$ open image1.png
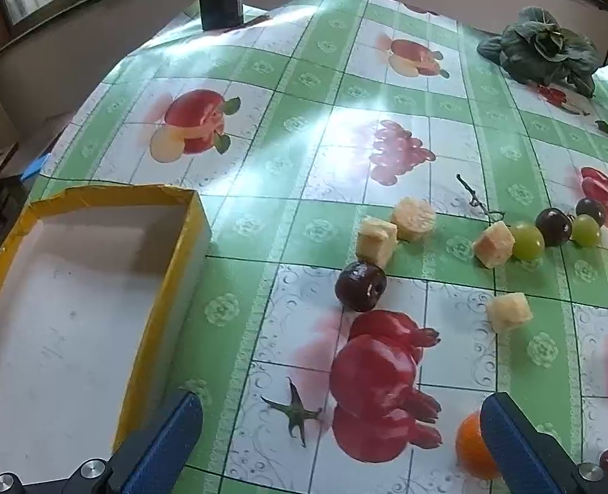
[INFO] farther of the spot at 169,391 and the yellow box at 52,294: The yellow box at 52,294.
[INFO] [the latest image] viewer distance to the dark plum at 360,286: 20 cm.
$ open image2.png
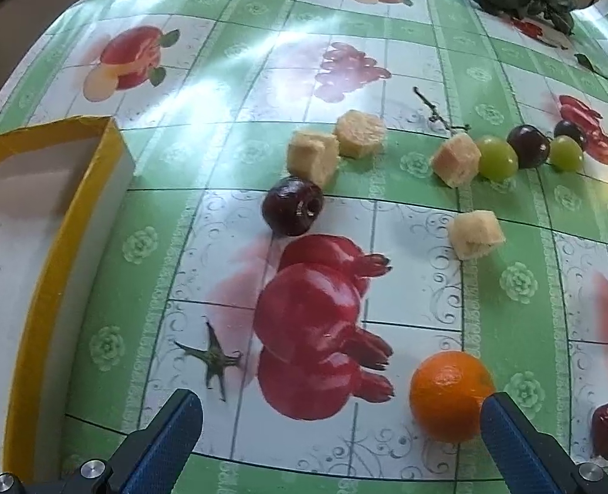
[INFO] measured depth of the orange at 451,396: 11 cm.
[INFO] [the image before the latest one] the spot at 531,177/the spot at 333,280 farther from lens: The spot at 531,177.
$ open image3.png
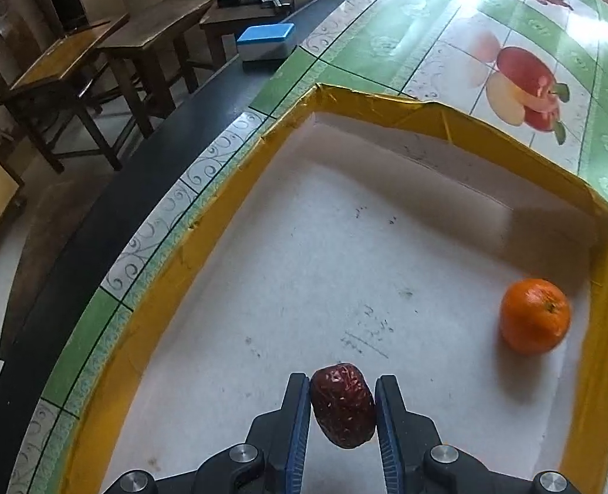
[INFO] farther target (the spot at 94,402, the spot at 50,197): The spot at 50,197.
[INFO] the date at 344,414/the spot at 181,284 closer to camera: The date at 344,414.
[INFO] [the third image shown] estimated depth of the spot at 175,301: 14 cm.
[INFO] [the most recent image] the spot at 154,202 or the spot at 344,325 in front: The spot at 344,325.
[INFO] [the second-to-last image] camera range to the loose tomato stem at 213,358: 15 cm.
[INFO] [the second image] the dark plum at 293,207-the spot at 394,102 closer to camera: The dark plum at 293,207.
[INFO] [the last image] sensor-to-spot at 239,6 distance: 92 cm.
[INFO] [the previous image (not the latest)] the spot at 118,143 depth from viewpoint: 18 cm.
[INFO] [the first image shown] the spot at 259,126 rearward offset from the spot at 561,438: 18 cm.
